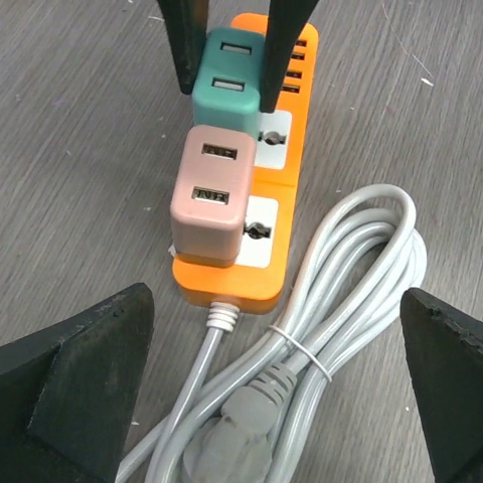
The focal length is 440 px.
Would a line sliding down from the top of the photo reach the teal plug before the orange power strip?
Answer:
yes
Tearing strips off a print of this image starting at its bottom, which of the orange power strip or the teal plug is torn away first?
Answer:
the orange power strip
